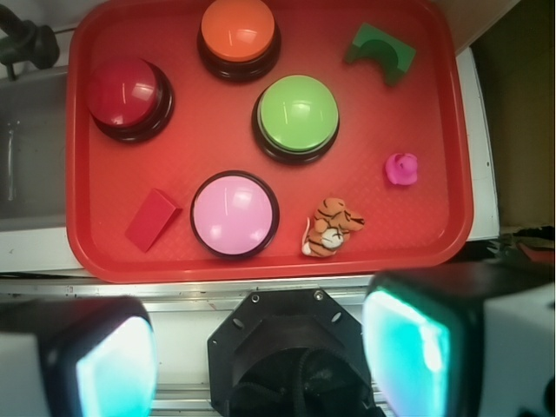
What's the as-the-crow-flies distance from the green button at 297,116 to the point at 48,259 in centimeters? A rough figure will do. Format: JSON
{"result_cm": 33}
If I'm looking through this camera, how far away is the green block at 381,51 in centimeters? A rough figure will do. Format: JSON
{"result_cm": 31}
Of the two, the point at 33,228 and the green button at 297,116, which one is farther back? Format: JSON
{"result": "point at 33,228"}
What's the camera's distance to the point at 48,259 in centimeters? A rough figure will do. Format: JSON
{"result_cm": 32}
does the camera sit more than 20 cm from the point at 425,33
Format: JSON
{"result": true}
